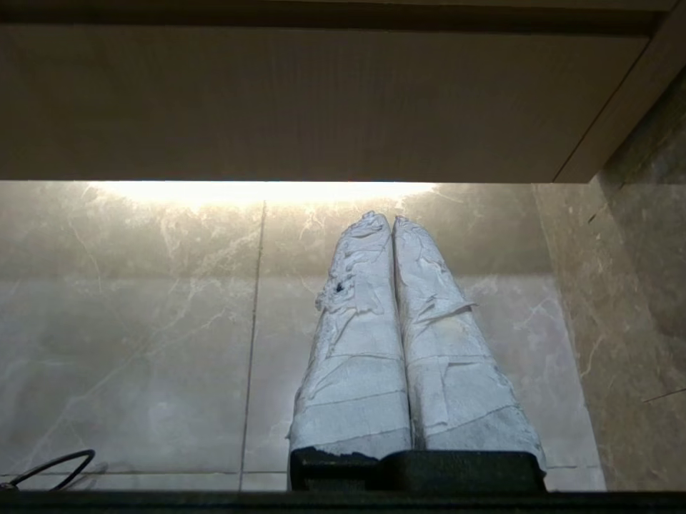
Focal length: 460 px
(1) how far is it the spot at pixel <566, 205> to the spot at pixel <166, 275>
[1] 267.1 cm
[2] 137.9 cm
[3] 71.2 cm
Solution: 3
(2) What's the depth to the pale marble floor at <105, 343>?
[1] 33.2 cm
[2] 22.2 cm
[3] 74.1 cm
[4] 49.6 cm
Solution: 3
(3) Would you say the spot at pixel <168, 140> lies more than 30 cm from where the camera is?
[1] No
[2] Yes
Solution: 2
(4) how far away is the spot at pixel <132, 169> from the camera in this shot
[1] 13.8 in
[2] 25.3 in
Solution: 2
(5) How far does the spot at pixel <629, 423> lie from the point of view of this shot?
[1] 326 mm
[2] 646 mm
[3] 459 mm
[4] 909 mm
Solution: 2
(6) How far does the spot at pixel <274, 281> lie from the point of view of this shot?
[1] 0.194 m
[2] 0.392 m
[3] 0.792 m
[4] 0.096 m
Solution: 3
